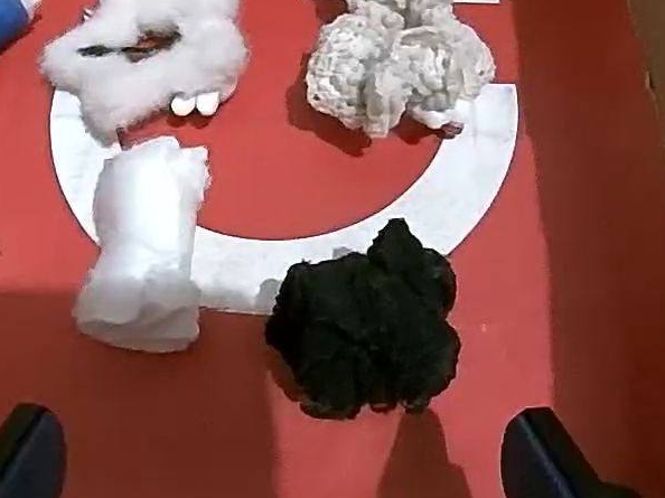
Input: From the camera's view, the space between the black pompom and the white cotton wad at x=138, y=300 lies on which side of the black pompom, left or right?
Output: left
Input: Would sliding the black pompom rightward in the image start closing the horizontal gap to the white cotton wad?
Output: no
